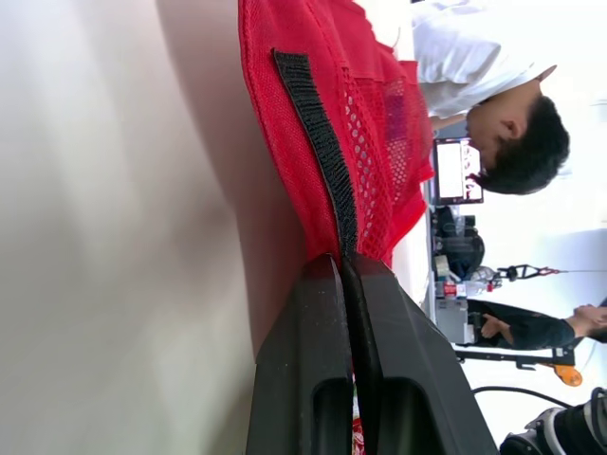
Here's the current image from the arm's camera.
Where in the image do you see a black strip, and how far from the camera (in inches)?
x=313, y=124, 4 in
For this image, determine the depth of the point at x=158, y=324. [inches] Round it. Reply in plain English.
Approximately 3 in.
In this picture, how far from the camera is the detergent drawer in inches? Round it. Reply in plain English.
The camera can't see the detergent drawer from here.
Point to a person.
x=493, y=105
